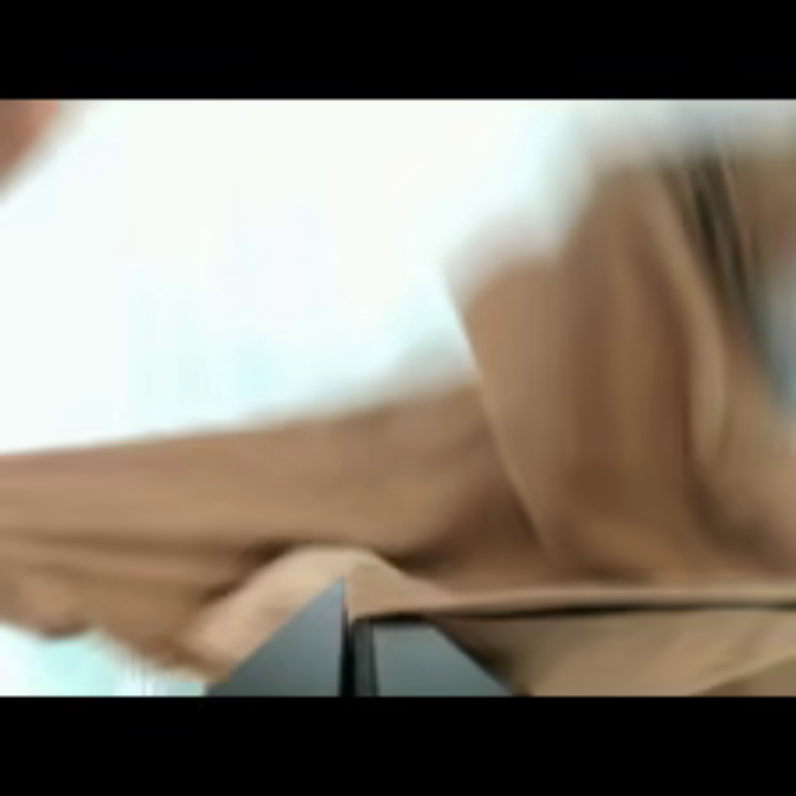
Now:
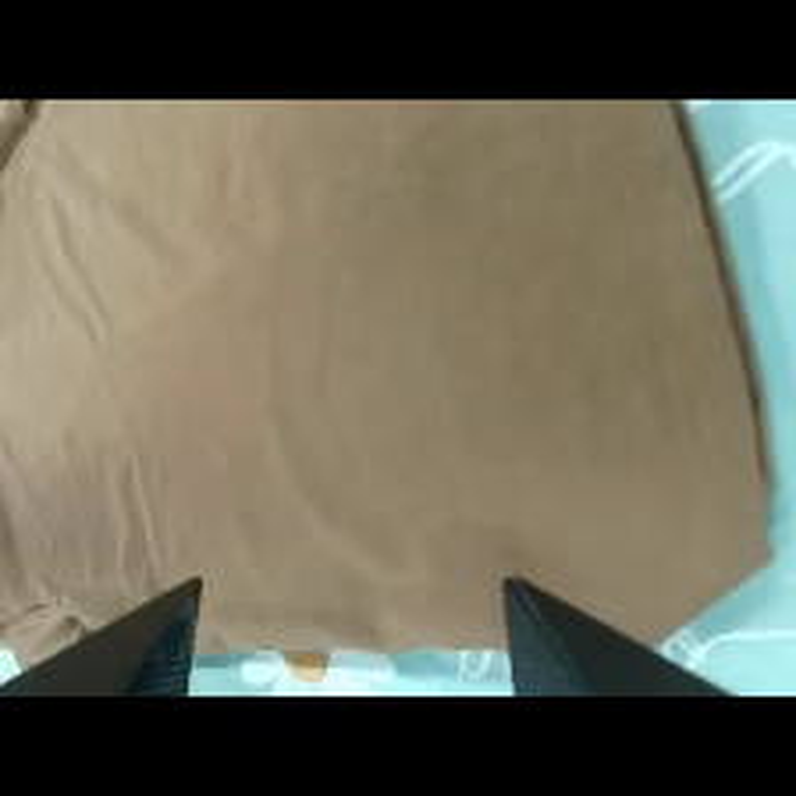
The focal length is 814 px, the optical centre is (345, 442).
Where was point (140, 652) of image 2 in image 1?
on the gripper
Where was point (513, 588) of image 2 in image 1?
on the gripper
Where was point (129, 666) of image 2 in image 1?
on the gripper
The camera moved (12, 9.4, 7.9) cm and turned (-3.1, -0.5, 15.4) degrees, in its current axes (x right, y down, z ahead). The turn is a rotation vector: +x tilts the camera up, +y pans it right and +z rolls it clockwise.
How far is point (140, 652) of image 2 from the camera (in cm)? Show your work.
In image 1: it moves with the camera, so can't triangulate
Depth ~ 15.1 cm
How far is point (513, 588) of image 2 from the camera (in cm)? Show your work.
In image 1: it moves with the camera, so can't triangulate
Depth ~ 19.0 cm
